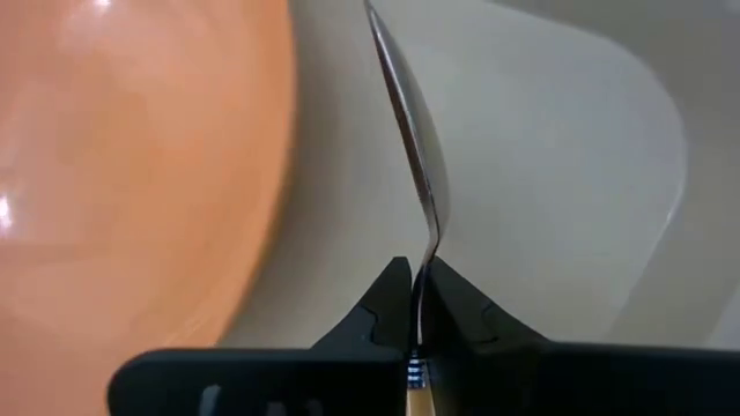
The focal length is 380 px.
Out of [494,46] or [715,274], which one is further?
[494,46]

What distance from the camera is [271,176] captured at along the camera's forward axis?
14.2cm

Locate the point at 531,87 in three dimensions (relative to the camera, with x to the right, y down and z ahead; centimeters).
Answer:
(5.2, -4.1, 12.3)

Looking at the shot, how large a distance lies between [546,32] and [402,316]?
0.110 metres

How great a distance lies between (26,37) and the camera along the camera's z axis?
186mm

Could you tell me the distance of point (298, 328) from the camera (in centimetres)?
13.4

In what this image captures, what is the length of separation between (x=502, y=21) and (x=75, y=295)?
205mm

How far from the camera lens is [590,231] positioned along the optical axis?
11.2 cm

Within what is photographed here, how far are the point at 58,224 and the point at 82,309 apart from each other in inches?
1.63

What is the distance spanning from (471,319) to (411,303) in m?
0.014

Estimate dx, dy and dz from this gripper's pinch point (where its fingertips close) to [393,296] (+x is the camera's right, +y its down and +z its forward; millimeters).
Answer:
(-6, -1, -31)

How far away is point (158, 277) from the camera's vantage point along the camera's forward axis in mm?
151

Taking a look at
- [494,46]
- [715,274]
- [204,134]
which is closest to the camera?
[715,274]

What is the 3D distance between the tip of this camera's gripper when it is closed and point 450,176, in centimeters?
3.8

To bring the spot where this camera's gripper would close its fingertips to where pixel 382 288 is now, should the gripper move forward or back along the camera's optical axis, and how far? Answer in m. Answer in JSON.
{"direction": "back", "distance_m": 0.027}

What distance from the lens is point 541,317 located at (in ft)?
0.369

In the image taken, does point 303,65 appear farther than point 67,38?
No

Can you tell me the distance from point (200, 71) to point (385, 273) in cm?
12.4

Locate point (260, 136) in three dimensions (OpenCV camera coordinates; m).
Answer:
(-0.043, -0.029, 0.145)

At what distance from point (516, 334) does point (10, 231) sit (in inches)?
8.86

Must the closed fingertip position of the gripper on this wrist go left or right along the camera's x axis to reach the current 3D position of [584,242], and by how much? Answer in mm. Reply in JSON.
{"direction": "right", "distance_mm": 53}

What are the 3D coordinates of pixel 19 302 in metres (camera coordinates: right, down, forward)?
(-0.160, 0.041, 0.168)

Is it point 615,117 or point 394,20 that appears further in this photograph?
point 394,20

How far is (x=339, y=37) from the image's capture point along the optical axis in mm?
143

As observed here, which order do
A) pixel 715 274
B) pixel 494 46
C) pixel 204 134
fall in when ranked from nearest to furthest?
pixel 715 274 < pixel 494 46 < pixel 204 134

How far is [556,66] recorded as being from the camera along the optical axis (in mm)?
122

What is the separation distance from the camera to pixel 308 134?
0.467ft
